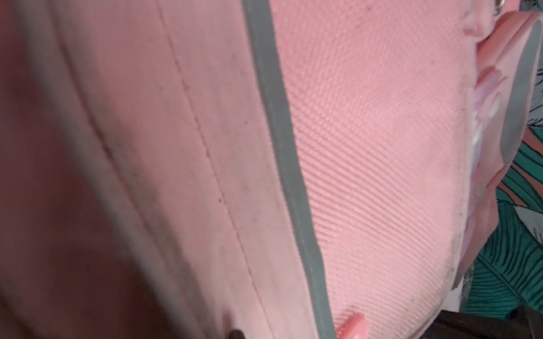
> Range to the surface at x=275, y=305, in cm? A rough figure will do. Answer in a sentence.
From the lens, the surface at x=275, y=305 is about 11 centimetres away.
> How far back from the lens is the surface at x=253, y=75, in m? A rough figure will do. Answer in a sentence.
The surface at x=253, y=75 lies at roughly 0.08 metres from the camera.
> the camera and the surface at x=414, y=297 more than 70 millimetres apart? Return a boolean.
true
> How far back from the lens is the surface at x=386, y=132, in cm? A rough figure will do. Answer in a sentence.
The surface at x=386, y=132 lies at roughly 12 centimetres from the camera.
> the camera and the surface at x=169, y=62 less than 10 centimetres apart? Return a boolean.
true
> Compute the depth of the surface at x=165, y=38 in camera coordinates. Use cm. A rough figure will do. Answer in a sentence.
The estimated depth of the surface at x=165, y=38 from the camera is 6 centimetres.
